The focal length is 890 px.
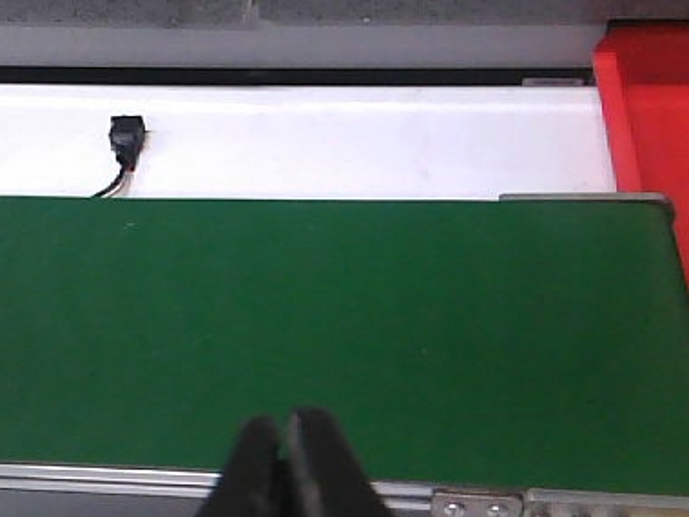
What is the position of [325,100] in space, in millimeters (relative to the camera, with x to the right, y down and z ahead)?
(-13, -106, 596)

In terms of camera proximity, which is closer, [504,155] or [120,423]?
[120,423]

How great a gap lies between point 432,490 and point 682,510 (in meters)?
0.088

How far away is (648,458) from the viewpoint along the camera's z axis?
1.135 ft

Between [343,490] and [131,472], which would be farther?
[131,472]

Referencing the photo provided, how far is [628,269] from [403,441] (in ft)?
0.430

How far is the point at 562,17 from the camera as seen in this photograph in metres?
0.547

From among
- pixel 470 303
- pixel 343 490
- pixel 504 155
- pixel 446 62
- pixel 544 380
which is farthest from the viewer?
pixel 446 62

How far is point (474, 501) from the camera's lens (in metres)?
0.341

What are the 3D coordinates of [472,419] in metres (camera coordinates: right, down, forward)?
(0.050, 0.063, 0.359)

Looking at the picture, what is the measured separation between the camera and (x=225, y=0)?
54.7cm

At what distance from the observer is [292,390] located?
1.214 ft

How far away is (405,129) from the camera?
574 mm

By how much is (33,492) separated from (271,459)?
302 mm

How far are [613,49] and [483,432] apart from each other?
30.9 cm

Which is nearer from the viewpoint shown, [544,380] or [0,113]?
[544,380]

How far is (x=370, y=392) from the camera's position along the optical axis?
1.208ft

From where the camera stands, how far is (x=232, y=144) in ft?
1.879

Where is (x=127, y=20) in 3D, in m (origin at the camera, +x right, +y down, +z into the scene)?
(-0.139, -0.153, 0.565)

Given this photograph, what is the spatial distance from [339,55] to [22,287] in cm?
27.9

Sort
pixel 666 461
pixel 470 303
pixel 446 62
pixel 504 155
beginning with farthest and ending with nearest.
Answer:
pixel 446 62, pixel 504 155, pixel 470 303, pixel 666 461

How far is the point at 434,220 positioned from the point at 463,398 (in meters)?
0.097

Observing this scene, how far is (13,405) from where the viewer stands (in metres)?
0.370
